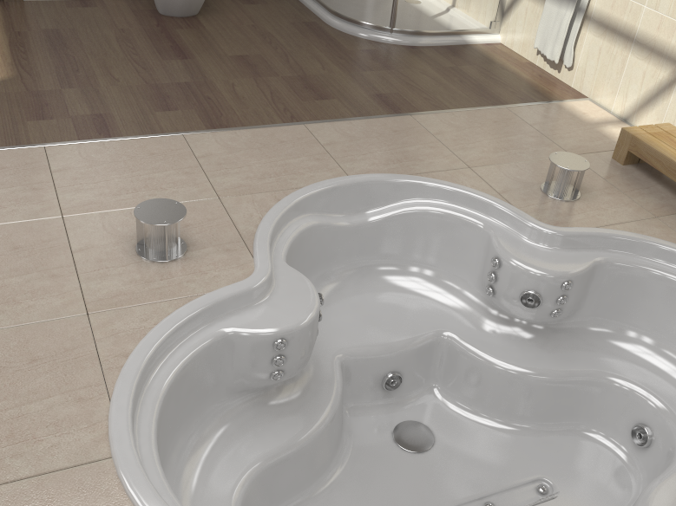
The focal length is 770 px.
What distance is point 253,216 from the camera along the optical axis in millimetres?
2521

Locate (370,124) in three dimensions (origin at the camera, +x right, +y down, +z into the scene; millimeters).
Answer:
(135, -540, 3216)

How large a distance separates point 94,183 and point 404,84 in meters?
1.64

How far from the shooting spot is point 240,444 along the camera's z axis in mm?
2226

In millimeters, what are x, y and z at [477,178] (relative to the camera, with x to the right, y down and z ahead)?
(530, -281, 2906)

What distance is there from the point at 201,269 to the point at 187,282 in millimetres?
74

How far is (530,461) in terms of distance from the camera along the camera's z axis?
261cm

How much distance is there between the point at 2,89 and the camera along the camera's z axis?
10.3 ft

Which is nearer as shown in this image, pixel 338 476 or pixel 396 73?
pixel 338 476

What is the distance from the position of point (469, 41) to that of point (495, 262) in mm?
2033

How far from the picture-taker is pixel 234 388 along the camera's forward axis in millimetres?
2241

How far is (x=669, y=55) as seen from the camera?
3.26m

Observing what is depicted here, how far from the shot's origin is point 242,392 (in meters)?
2.28

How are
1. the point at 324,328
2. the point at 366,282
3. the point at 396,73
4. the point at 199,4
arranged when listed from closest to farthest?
the point at 324,328, the point at 366,282, the point at 396,73, the point at 199,4

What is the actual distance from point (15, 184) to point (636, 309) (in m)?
2.16

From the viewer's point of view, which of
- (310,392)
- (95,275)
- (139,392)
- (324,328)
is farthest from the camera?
(324,328)

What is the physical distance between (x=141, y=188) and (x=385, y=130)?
1.08m

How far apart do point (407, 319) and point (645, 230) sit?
0.90 m

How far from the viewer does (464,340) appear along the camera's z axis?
273 centimetres

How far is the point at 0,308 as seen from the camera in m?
2.02

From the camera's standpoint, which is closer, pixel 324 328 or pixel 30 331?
pixel 30 331

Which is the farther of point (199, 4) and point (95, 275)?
point (199, 4)

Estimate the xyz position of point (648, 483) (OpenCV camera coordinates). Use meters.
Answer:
(1.03, 0.76, 2.53)
